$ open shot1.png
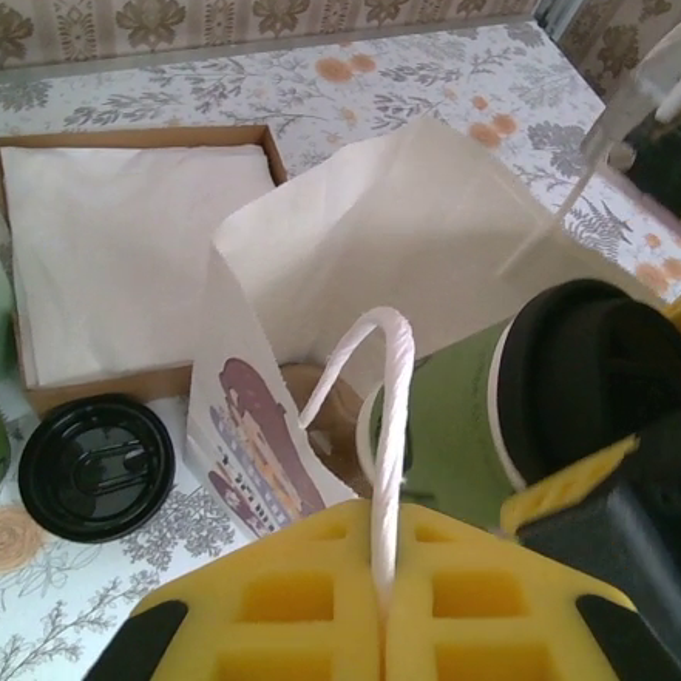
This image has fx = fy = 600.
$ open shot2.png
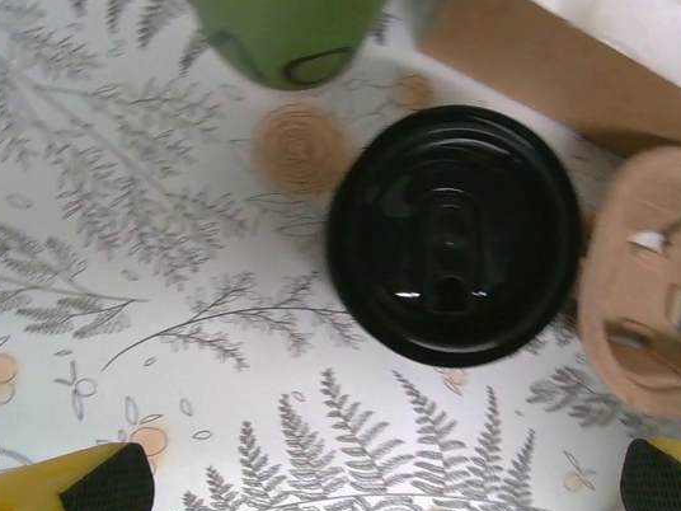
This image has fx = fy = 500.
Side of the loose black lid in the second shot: right.
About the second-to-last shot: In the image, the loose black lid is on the left.
